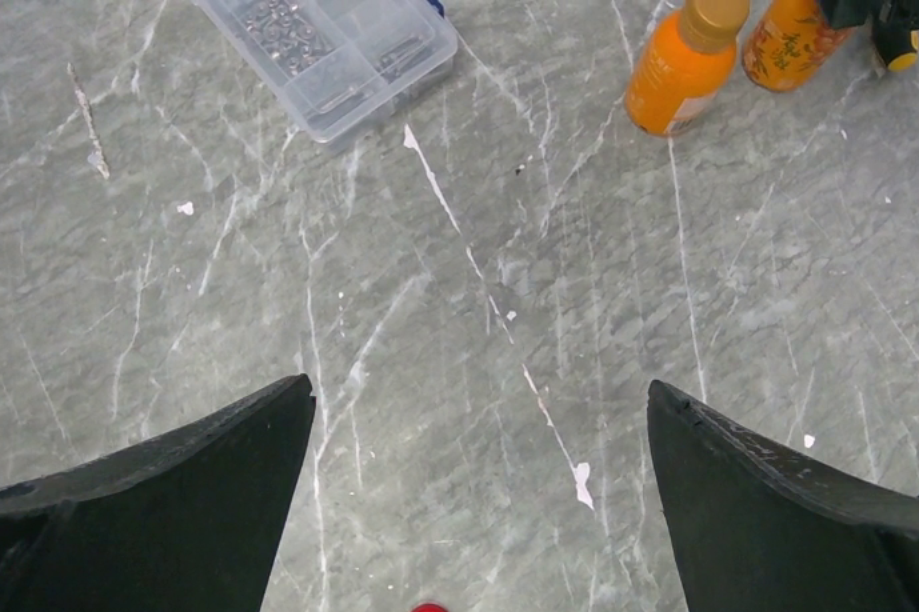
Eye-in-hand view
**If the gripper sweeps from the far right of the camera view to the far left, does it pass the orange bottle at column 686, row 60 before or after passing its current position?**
before

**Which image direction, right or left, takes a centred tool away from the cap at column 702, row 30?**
left

